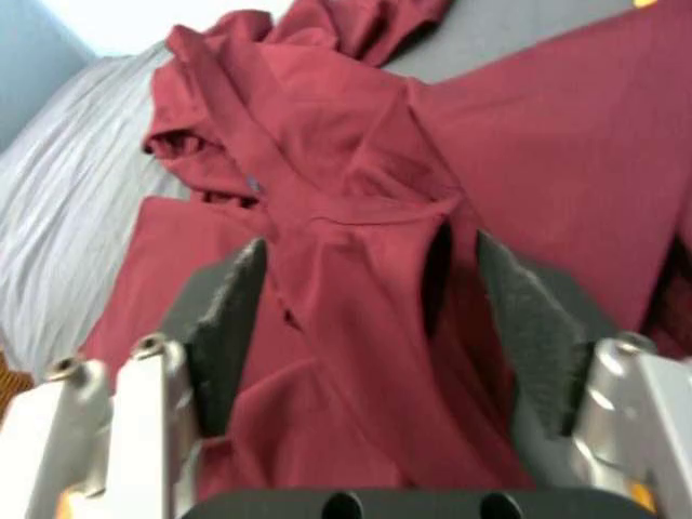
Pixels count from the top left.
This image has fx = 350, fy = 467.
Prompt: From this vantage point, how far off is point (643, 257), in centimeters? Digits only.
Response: 13.3

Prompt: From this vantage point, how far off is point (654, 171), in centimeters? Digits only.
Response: 14.1

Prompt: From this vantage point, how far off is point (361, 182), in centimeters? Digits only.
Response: 22.9

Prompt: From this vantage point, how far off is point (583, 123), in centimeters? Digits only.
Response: 16.2

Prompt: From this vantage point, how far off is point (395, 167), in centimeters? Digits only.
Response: 22.3

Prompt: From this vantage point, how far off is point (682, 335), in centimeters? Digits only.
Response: 13.2

